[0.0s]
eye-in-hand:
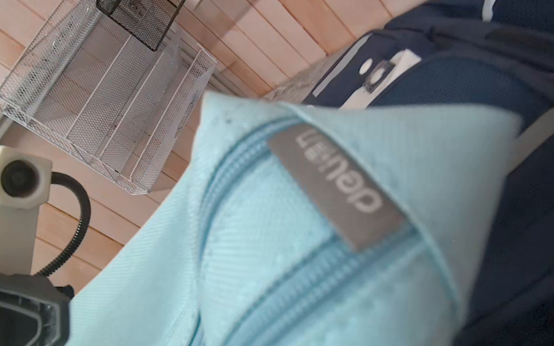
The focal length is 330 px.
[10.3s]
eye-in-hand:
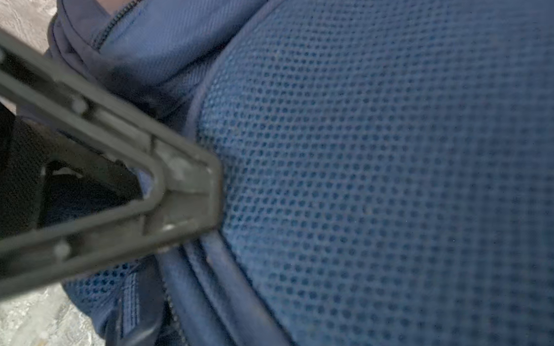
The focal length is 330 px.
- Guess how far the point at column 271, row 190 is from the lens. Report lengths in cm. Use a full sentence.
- Looking through the camera, the point at column 271, row 190 is about 7.3 cm away.
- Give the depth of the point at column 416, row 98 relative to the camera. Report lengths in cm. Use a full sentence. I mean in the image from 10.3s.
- The estimated depth of the point at column 416, row 98 from the camera is 7.7 cm.
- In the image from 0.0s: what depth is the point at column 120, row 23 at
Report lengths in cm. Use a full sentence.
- The point at column 120, row 23 has a depth from the camera of 59.7 cm.
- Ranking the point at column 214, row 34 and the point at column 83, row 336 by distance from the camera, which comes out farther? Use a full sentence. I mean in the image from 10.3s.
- Of the point at column 214, row 34 and the point at column 83, row 336, the more distant from the viewpoint is the point at column 83, row 336.
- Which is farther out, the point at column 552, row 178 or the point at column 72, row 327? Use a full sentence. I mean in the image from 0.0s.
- In terms of distance to the camera, between the point at column 552, row 178 and the point at column 72, row 327 the larger belongs to the point at column 552, row 178.
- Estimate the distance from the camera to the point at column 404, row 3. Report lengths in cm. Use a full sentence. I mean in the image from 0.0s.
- The depth of the point at column 404, row 3 is 55.5 cm.
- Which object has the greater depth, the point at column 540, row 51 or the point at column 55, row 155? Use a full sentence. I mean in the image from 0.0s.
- In terms of distance to the camera, between the point at column 540, row 51 and the point at column 55, row 155 the larger belongs to the point at column 55, row 155.
